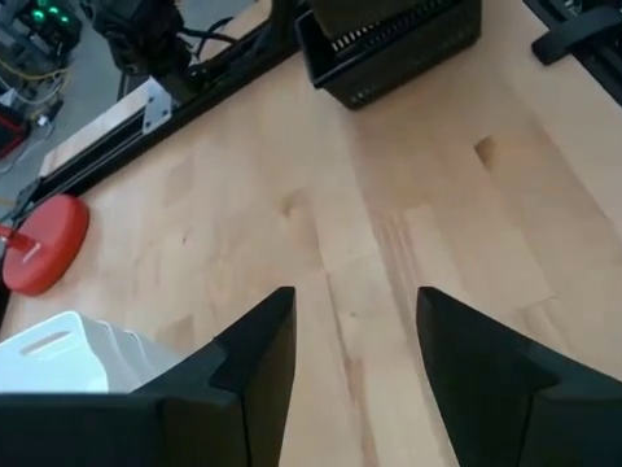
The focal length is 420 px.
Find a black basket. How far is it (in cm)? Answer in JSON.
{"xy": [360, 64], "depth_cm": 34.7}
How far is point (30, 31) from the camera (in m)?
4.229
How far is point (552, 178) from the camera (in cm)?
27.2
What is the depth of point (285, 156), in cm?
42.0
